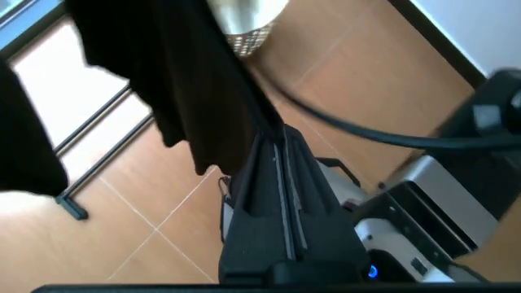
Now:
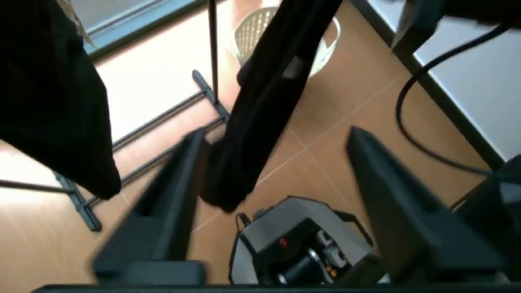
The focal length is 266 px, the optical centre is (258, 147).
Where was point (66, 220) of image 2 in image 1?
[49, 215]
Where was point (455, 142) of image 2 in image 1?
[438, 67]
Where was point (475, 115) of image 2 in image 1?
[457, 33]
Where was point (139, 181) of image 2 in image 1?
[115, 163]
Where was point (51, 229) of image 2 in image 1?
[37, 225]
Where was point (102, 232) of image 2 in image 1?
[90, 219]
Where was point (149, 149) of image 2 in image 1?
[118, 127]
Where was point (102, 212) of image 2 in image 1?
[85, 200]
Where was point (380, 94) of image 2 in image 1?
[355, 27]
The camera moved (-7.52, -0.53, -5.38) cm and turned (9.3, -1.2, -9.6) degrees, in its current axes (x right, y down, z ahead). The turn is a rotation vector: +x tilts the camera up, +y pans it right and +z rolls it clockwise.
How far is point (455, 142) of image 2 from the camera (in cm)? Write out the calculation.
Match in image 1: (438, 67)
Lens distortion: small
With the camera's turn undone = (438, 67) rotated by (-9.3, 1.2, 9.6) degrees = (449, 142)
Shift in x = 449 − 455 = -6 px, too small to triangulate
Estimated depth ≈ 144.3 cm
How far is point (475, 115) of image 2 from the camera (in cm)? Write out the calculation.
Match in image 1: (457, 33)
Lens distortion: small
With the camera's turn undone = (457, 33) rotated by (-9.3, 1.2, 9.6) degrees = (469, 113)
Shift in x = 469 − 475 = -6 px, too small to triangulate
Estimated depth ≈ 138.3 cm
